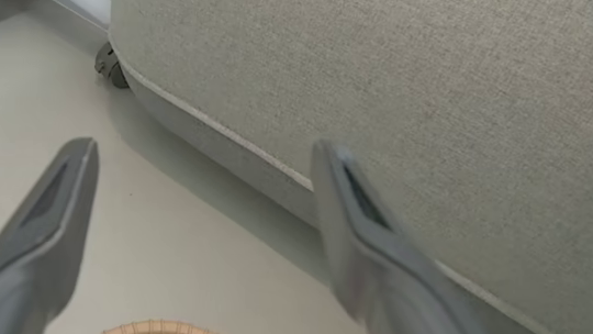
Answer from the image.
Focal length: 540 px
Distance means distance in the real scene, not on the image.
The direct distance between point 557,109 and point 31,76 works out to 0.56 m.
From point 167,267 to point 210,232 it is 0.06 m.
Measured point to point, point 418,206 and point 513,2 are 0.15 m apart.
